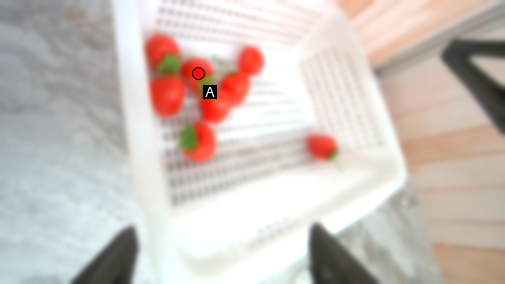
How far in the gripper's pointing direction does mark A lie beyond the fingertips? 175 mm
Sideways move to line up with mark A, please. left 28 mm
